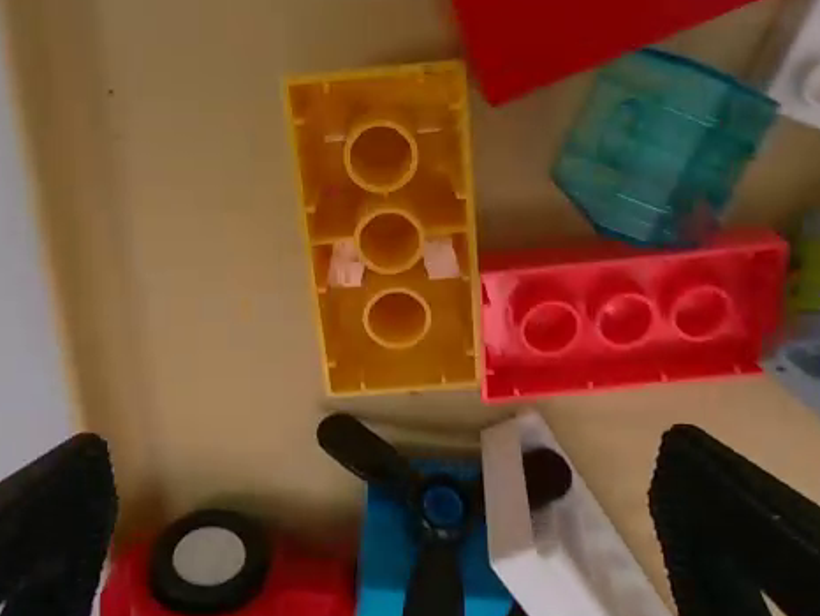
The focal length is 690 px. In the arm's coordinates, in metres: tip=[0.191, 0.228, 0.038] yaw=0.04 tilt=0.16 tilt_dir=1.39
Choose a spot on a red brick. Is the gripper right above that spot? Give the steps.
Red brick: pixel (632, 321)
Spot straight below the gripper: (376, 314)
Offset right in the image ≈ 0.057 m
Offset up in the image ≈ -0.006 m
Image right, in the arm's axes = (cos(yaw), sin(yaw)) = (cos(0.04), sin(0.04)) = (0.999, 0.040)
Image up, in the arm's axes = (-sin(yaw), cos(yaw)) = (-0.040, 0.999)
Move = offset right × image right + offset up × image up = 0.057 × (0.999, 0.040) + (-0.006) × (-0.040, 0.999) = (0.057, -0.004) m
Goal = tip + move = (0.191, 0.228) + (0.057, -0.004) = (0.248, 0.224) m
Distance to move = √(0.057² + (-0.004)²) = 0.057 m
Lined up (within 0.02 m)? 0.057 ≥ 0.02, so no
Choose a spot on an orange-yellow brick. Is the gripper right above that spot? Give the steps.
Orange-yellow brick: pixel (447, 215)
Spot straight below the gripper: (376, 314)
Offset right in the image ≈ 0.014 m
Offset up in the image ≈ 0.021 m
Image right, in the arm's axes = (cos(yaw), sin(yaw)) = (cos(0.04), sin(0.04)) = (0.999, 0.040)
Image up, in the arm's axes = (-sin(yaw), cos(yaw)) = (-0.040, 0.999)
Move = offset right × image right + offset up × image up = 0.014 × (0.999, 0.040) + 0.021 × (-0.040, 0.999) = (0.013, 0.022) m
Goal = tip + move = (0.191, 0.228) + (0.013, 0.022) = (0.204, 0.250) m
Distance to move = √(0.013² + 0.022²) = 0.026 m
Lined up (within 0.02 m)? 0.026 ≥ 0.02, so no
